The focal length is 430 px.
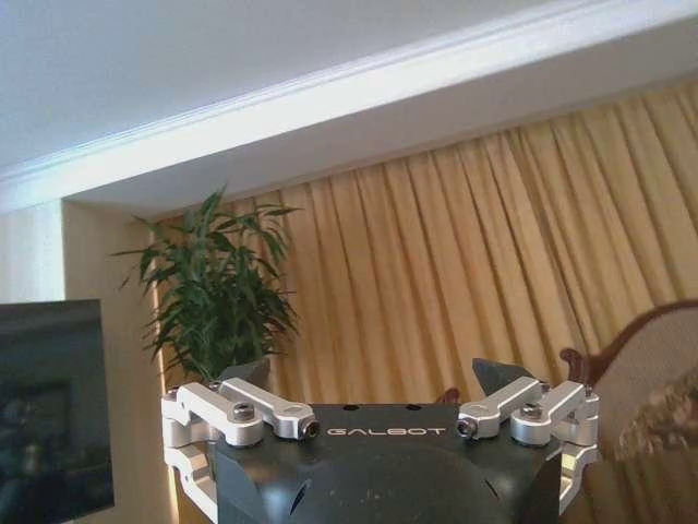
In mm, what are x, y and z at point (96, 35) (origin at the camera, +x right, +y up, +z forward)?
(-1001, 909, 1673)

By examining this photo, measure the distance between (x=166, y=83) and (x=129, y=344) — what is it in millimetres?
1539

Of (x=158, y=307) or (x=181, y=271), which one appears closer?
(x=181, y=271)

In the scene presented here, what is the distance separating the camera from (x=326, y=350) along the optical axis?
2.722m

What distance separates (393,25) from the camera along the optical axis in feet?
6.362

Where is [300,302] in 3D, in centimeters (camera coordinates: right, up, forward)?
(-33.0, -23.6, 281.3)

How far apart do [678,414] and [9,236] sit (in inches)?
130.02

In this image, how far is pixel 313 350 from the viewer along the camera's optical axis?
2.736 meters

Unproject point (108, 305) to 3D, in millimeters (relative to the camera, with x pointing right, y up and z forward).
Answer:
(-1419, -225, 2495)

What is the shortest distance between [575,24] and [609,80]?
0.492m

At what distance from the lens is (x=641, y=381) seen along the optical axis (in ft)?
5.959

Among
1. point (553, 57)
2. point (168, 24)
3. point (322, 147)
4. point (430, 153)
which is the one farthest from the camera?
point (430, 153)

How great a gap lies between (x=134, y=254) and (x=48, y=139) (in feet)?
2.675

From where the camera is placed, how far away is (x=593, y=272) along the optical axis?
8.365 ft

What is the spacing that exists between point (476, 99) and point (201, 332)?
183.1 cm

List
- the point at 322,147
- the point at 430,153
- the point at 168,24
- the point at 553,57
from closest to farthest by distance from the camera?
the point at 168,24 → the point at 553,57 → the point at 322,147 → the point at 430,153

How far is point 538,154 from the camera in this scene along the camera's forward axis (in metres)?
2.741

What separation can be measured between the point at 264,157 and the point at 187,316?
0.974 meters

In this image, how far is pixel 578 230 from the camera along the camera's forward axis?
2.605 m

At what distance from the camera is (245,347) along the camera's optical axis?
2042 mm

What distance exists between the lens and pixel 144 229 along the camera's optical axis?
2964 mm

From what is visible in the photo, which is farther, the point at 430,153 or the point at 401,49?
the point at 430,153

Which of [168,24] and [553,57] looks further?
[553,57]
